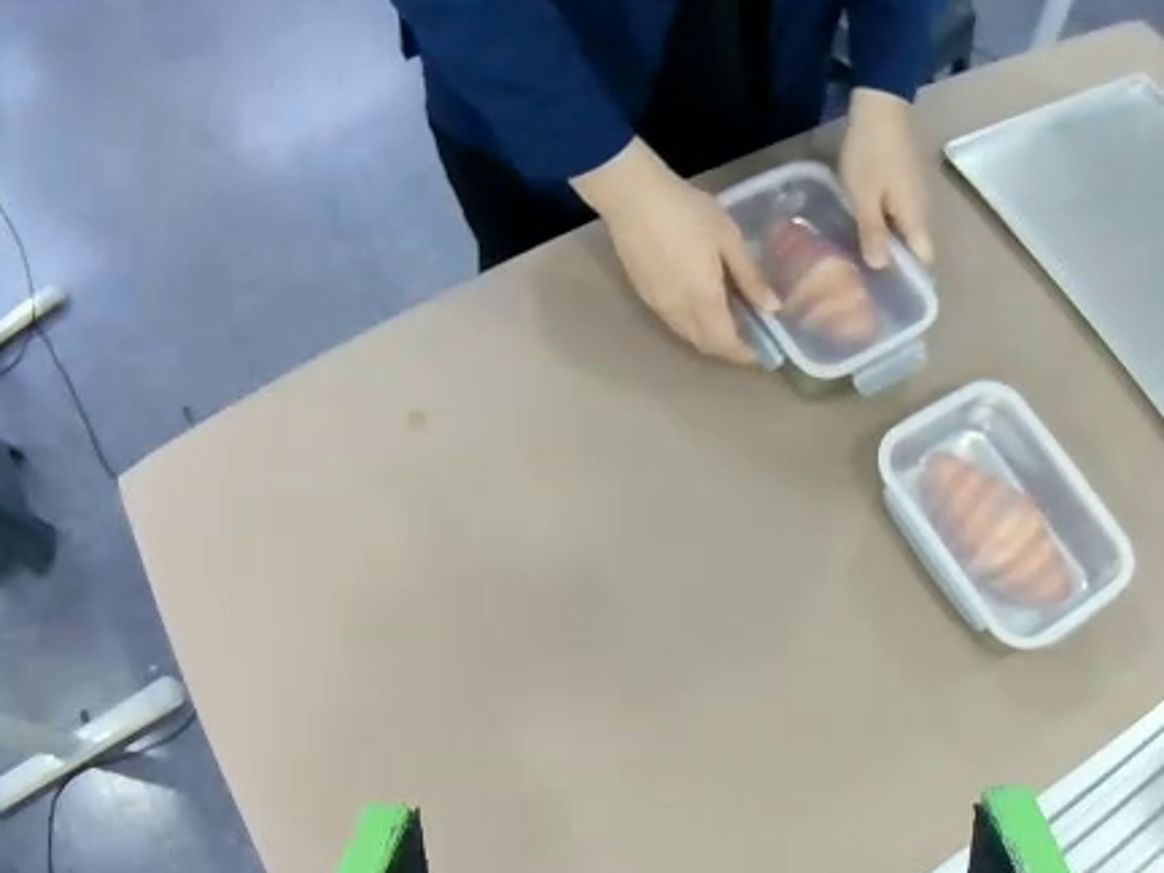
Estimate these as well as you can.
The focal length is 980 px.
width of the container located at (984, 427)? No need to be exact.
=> 198 mm
